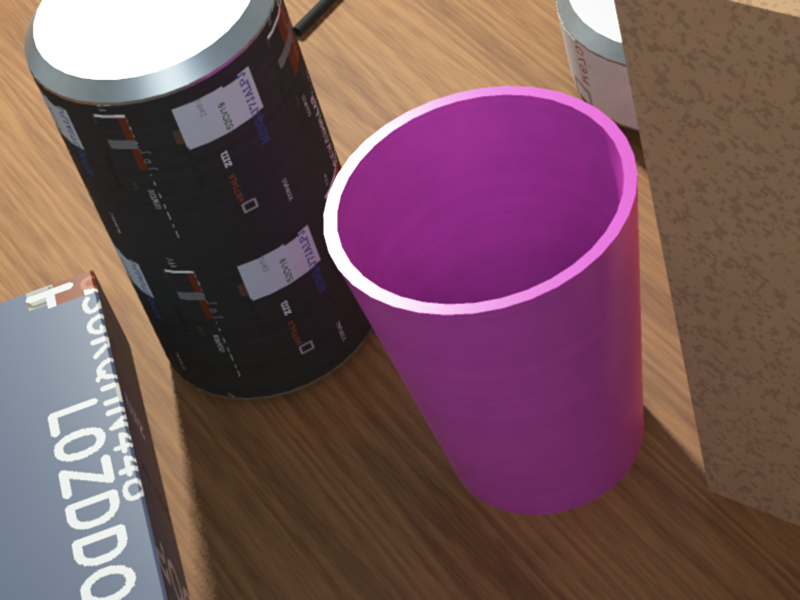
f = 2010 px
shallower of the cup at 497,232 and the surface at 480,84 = the cup at 497,232
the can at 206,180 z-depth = 50.4 cm
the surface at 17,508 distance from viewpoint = 51.8 cm
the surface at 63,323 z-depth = 56.0 cm
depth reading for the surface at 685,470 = 52.0 cm
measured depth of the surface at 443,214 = 51.5 cm
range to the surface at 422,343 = 46.4 cm
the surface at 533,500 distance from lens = 51.5 cm
